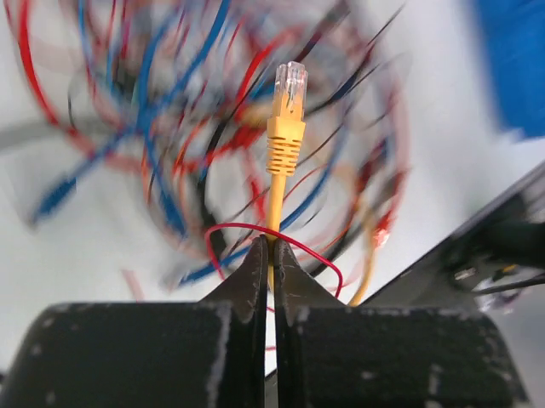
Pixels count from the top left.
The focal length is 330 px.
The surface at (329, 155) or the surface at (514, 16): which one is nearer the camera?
Of the two, the surface at (329, 155) and the surface at (514, 16), the one nearest the camera is the surface at (329, 155).
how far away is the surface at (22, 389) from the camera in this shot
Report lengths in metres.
The distance between the camera and the surface at (22, 389) comes out to 0.029m.
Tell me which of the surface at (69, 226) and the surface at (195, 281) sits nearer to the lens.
In this photo, of the surface at (69, 226) and the surface at (195, 281), the one closer to the camera is the surface at (69, 226).
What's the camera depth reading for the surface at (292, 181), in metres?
The surface at (292, 181) sits 0.317m from the camera.
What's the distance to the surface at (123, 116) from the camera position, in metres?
The photo places the surface at (123, 116) at a depth of 0.244m.
